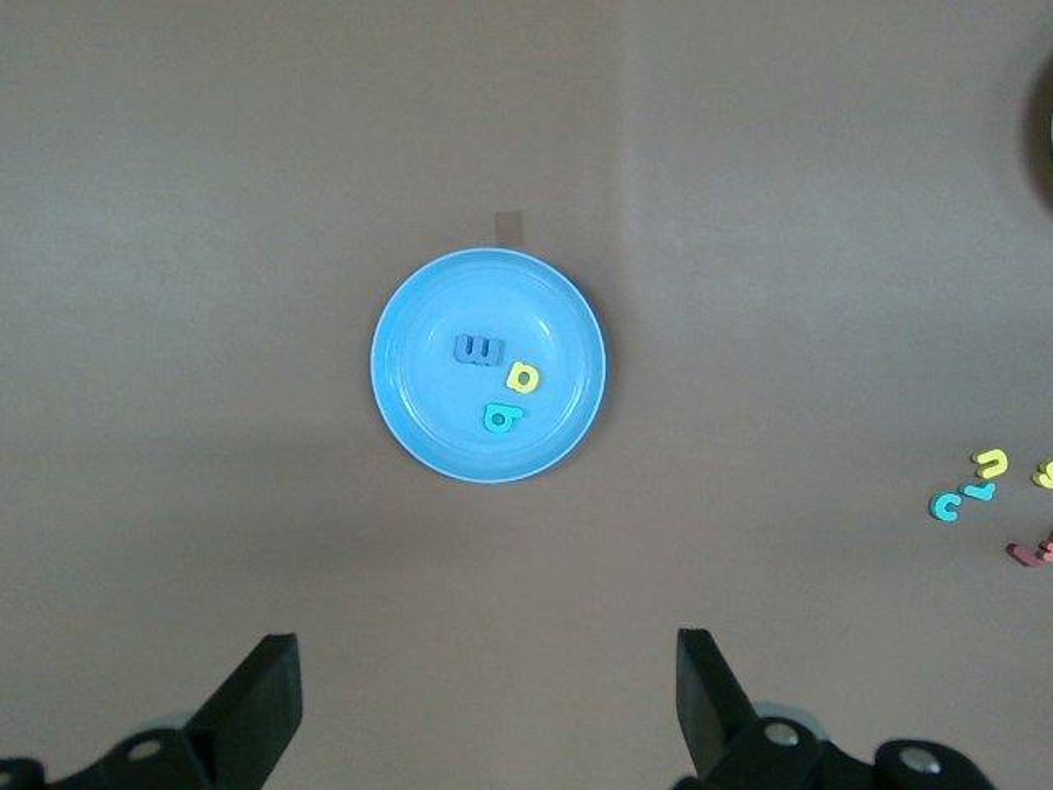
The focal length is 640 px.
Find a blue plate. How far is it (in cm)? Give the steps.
Position in the image: (487, 361)
Opposite edges: (372, 365), (604, 365)
Size in the image = 604 - 372 = 232 px
Actual size ~ 19.6 cm
Depth = focal length * actual size / size in the image = 640 * 19.6 / 232 = 54.1 cm
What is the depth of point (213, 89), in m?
0.53
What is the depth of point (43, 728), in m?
0.60
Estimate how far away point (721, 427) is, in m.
0.56
